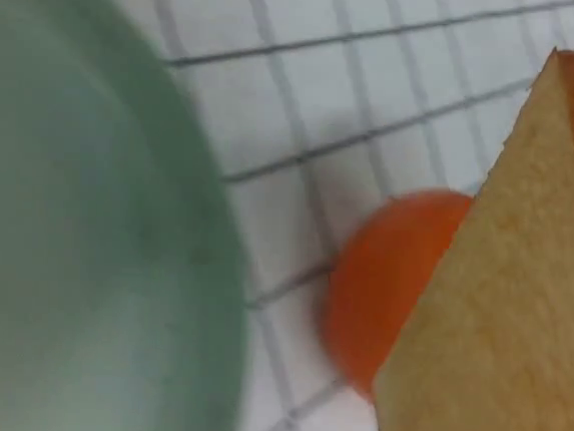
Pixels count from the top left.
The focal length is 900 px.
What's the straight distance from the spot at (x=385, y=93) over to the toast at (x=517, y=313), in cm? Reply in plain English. I'd say 23.7cm.
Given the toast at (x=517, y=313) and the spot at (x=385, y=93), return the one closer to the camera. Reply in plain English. Going with the toast at (x=517, y=313).
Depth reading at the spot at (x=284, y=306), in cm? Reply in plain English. 31.5cm or so.
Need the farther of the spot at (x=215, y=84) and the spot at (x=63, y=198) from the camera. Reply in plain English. Looks like the spot at (x=215, y=84).
